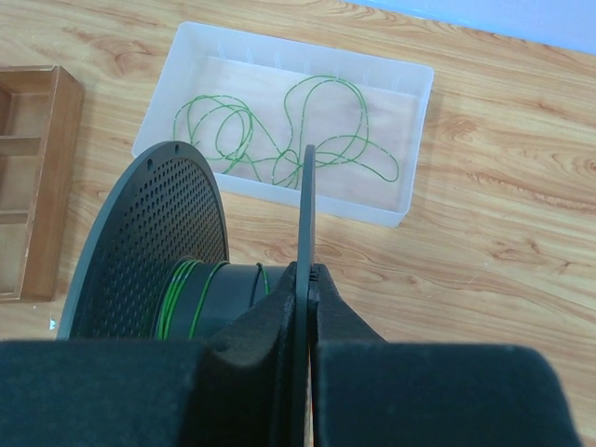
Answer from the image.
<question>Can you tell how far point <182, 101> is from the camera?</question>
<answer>Roughly 0.490 metres.</answer>
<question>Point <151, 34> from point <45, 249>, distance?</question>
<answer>I'd say 0.295 metres.</answer>
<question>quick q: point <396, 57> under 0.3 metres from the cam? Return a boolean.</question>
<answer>false</answer>
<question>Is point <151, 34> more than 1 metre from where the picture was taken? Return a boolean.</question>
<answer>false</answer>
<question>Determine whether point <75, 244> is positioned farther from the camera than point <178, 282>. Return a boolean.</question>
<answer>true</answer>
